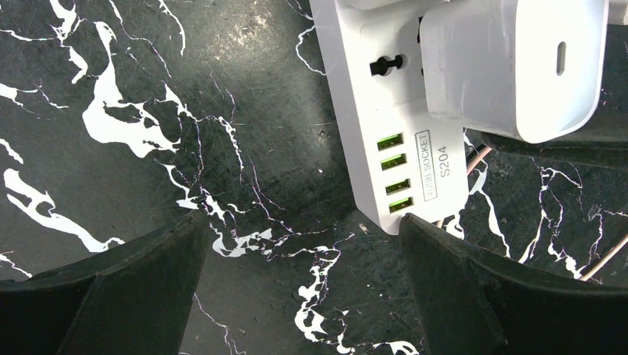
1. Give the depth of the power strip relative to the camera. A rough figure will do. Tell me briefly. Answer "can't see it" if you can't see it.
Roughly 0.14 m.
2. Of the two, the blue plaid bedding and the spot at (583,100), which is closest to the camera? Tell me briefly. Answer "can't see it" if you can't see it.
can't see it
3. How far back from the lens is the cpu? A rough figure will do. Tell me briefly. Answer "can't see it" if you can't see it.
can't see it
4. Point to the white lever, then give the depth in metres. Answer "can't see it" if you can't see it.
can't see it
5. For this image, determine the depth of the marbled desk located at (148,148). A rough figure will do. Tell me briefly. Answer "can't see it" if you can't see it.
0.15 m from the camera.
